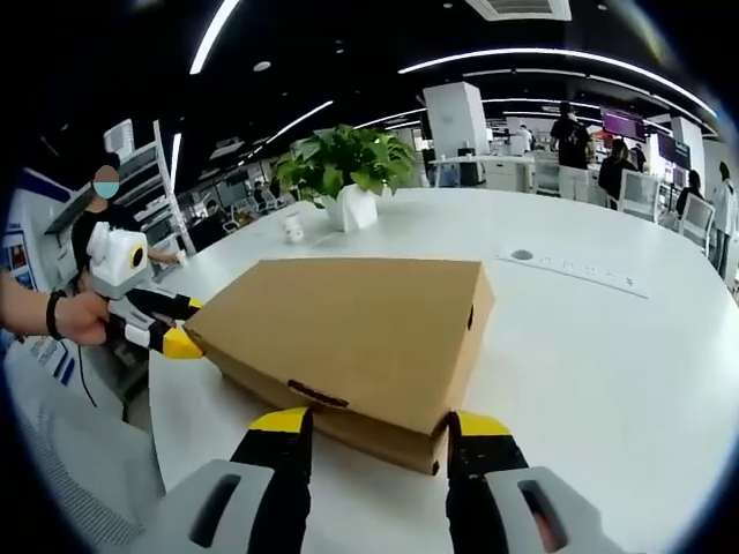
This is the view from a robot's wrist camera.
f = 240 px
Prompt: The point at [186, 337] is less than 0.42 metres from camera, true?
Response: yes

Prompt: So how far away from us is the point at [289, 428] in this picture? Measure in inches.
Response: Its depth is about 3.3 inches.

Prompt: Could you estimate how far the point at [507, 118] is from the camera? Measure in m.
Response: The camera is 4.307 metres from the point at [507, 118].

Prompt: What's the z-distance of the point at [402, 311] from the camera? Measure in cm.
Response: 13.8 centimetres from the camera.

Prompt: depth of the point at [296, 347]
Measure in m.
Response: Depth: 0.133 metres.

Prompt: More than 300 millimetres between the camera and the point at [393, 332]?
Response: no

